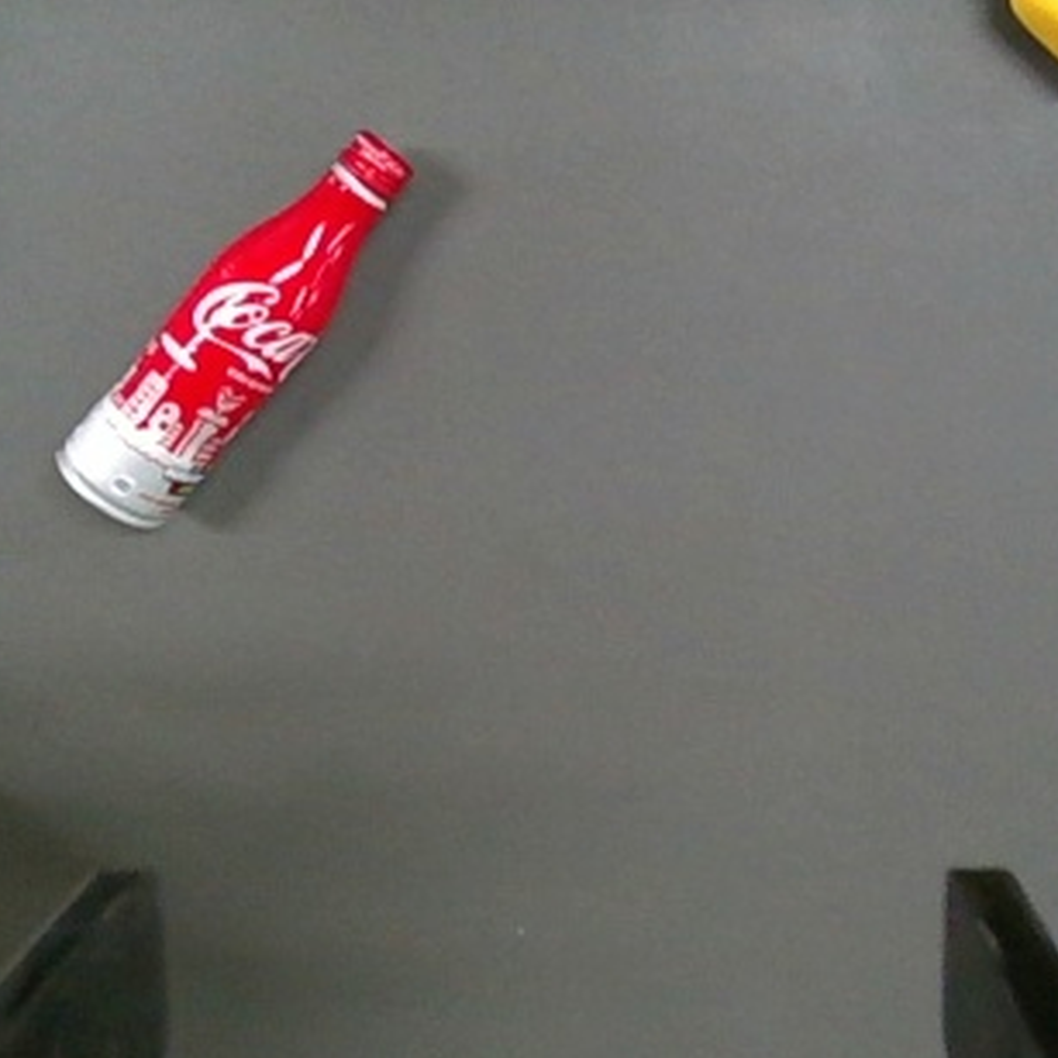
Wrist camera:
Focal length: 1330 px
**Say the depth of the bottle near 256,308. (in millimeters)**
~522 mm

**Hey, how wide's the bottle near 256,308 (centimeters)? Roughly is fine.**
~5 cm

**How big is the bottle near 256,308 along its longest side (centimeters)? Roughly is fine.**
~18 cm

